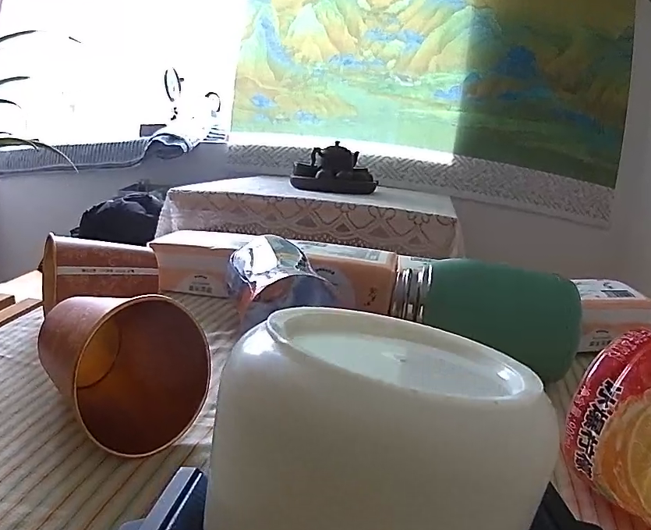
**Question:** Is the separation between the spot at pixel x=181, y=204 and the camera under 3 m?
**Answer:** Yes

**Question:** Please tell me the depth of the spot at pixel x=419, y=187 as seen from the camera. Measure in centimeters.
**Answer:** 171.7 cm

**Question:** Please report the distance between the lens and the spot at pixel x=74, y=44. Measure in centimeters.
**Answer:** 247.3 cm

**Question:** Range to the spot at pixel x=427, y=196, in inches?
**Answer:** 58.1 in

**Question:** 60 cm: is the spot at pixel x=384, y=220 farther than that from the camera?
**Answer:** Yes

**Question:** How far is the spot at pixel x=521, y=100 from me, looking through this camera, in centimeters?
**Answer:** 156.0 cm

